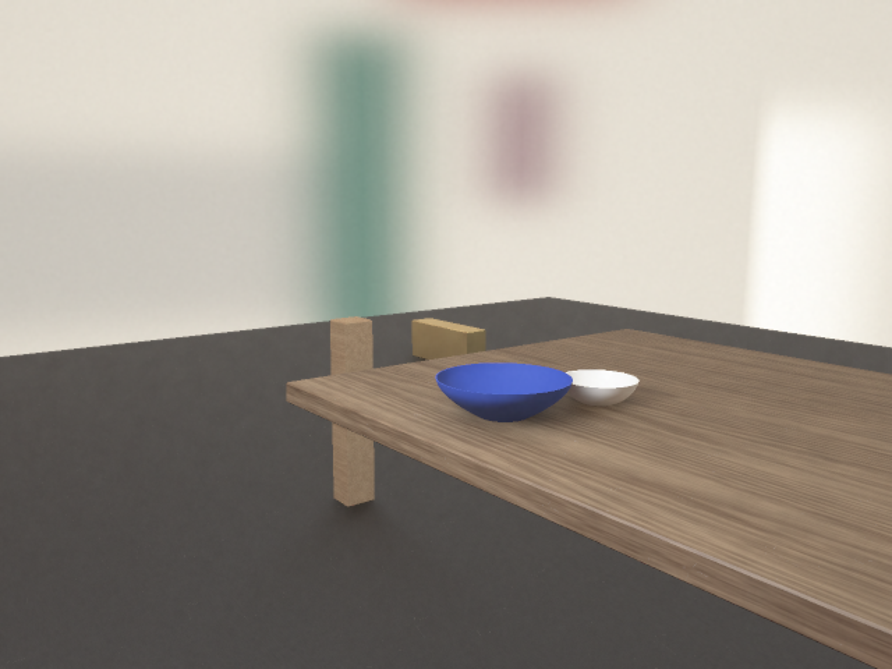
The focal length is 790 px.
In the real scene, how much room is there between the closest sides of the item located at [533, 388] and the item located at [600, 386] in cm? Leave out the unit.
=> 1.5
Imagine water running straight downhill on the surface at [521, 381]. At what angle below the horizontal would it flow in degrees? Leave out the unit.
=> 45
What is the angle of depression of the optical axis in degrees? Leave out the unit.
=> 10
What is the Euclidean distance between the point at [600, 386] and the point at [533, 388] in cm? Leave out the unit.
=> 11.0
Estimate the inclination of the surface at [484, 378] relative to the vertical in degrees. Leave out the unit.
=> 43
